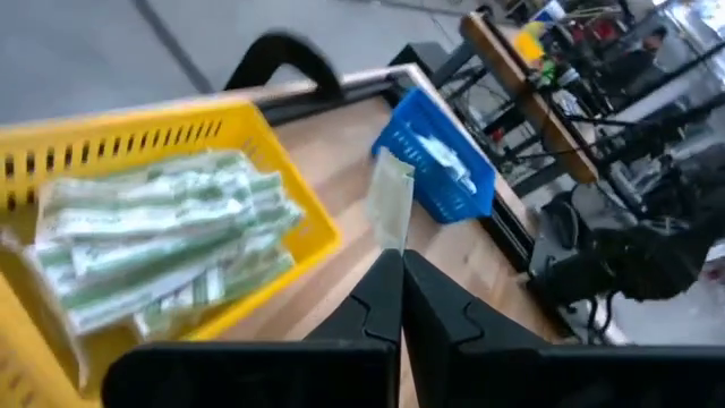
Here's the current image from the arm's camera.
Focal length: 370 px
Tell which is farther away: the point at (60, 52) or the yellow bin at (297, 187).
the point at (60, 52)
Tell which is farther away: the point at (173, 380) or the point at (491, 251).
the point at (491, 251)
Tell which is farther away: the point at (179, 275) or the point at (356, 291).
the point at (179, 275)
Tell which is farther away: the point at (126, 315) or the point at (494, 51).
the point at (494, 51)
